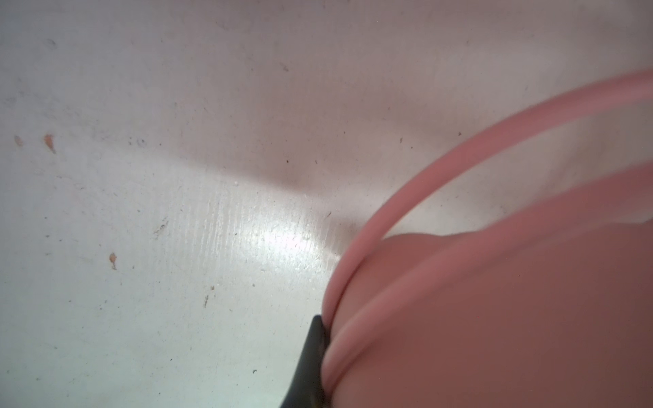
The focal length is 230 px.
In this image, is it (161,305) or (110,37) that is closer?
(110,37)

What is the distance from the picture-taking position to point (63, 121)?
106 millimetres

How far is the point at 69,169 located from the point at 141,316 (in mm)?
92

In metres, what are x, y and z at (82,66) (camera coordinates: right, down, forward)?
(-0.108, -0.055, 0.100)

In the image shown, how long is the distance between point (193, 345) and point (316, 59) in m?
0.192

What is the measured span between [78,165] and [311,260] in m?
0.131

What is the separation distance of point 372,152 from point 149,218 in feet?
0.427

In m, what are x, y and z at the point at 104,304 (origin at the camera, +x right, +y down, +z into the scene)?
(-0.140, 0.061, 0.142)

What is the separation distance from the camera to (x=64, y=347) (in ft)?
0.491

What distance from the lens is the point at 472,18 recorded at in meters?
0.114

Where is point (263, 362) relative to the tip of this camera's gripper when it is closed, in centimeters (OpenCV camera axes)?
(-5.0, 6.7, 8.4)

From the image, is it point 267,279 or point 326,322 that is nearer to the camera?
point 326,322

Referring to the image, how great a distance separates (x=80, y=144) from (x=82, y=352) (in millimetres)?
136

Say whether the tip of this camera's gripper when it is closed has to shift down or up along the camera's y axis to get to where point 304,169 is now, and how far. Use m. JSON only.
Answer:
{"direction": "up", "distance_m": 0.068}

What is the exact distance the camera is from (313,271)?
0.508 feet

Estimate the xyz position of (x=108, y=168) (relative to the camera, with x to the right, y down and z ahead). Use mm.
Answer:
(-111, -15, 116)

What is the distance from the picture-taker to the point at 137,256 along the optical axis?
13.4cm

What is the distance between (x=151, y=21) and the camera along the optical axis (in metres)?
0.098

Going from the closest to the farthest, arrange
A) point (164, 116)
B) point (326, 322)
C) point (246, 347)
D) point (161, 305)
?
1. point (326, 322)
2. point (164, 116)
3. point (161, 305)
4. point (246, 347)

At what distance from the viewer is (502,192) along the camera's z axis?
0.498ft

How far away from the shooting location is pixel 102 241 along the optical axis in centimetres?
12.8

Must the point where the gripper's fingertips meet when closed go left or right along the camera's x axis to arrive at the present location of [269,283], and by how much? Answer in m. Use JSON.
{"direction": "left", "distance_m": 0.039}

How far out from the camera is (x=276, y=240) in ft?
0.469

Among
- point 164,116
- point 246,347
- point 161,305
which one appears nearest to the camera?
point 164,116

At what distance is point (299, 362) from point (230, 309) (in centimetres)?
10.6

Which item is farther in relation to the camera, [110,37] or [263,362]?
[263,362]

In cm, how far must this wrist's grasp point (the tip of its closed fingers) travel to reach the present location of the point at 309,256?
6.0
